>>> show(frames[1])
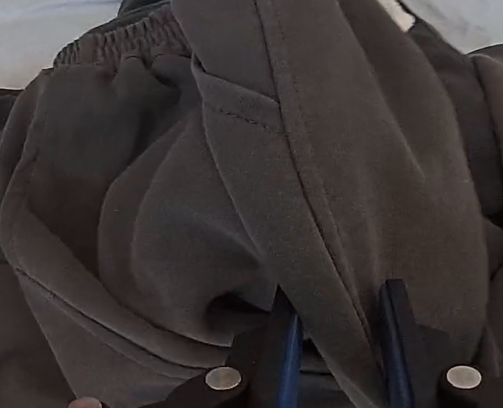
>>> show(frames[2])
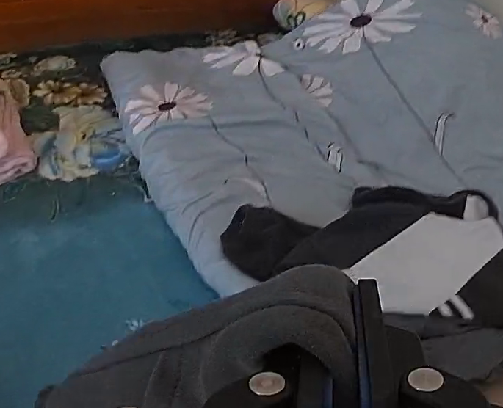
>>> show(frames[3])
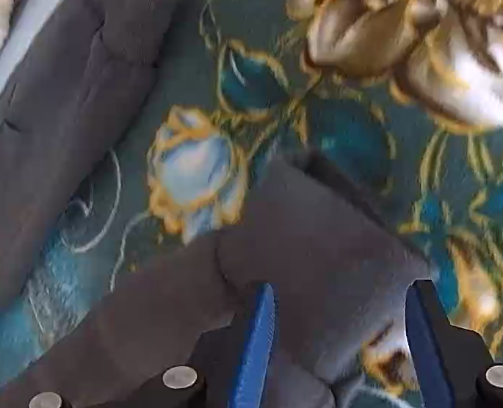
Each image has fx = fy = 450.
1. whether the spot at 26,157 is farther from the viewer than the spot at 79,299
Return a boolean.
True
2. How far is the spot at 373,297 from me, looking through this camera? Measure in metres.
0.156 metres
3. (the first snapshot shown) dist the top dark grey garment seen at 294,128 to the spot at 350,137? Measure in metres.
0.018 metres
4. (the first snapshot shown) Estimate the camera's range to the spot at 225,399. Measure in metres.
0.075 metres
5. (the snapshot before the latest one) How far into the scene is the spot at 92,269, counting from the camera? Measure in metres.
0.576 metres
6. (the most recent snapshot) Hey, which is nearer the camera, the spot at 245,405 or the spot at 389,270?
The spot at 245,405
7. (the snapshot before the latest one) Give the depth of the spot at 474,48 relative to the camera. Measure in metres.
0.867 metres
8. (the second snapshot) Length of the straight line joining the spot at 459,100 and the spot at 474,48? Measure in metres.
0.141 metres
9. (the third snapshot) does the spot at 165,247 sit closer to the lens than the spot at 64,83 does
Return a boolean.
True
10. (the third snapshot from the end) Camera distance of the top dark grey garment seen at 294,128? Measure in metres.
0.112 metres
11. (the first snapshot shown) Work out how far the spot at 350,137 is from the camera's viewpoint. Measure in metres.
0.120 metres
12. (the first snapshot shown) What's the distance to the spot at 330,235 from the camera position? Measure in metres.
0.107 metres
